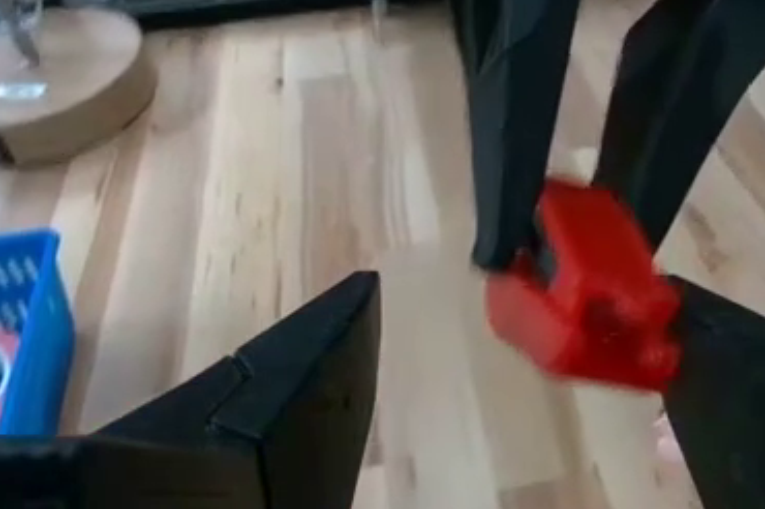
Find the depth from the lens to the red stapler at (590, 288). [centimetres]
9.5
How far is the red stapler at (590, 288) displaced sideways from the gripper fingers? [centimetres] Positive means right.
+0.9
